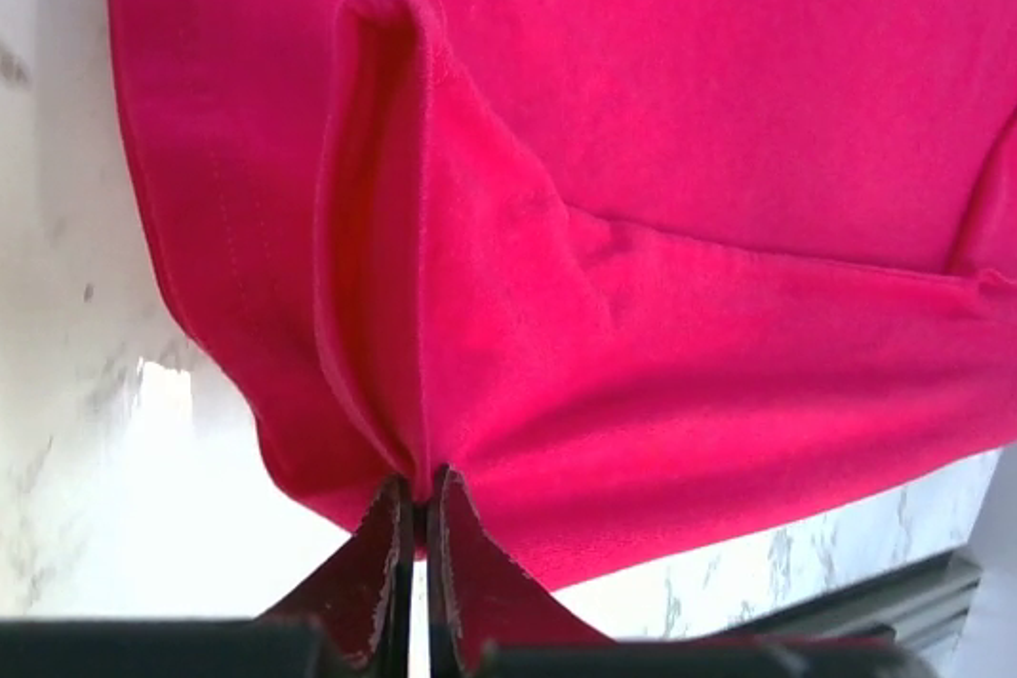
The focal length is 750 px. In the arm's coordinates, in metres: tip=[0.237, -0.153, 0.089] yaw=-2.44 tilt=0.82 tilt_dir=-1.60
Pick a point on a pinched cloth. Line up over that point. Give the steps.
Pinched cloth: at (419, 452)
Where the gripper would land: (304, 420)
Offset right in the image ≈ 0.003 m
Offset up in the image ≈ 0.007 m, ignoring height (the point only appears below the landing spot because of the viewpoint)
Image right, in the arm's axes = (cos(yaw), sin(yaw)) = (cos(-2.44), sin(-2.44)) = (-0.764, -0.645)
Image up, in the arm's axes = (-sin(yaw), cos(yaw)) = (0.645, -0.764)
Move = offset right × image right + offset up × image up = 0.003 × (-0.764, -0.645) + 0.007 × (0.645, -0.764) = (0.002, -0.007) m
New position = tip + move = (0.237, -0.153) + (0.002, -0.007) = (0.239, -0.160) m
Distance to move = √(0.002² + (-0.007)²) = 0.007 m
Lined up before moving (within 0.02 m)? 0.007 < 0.02, so yes
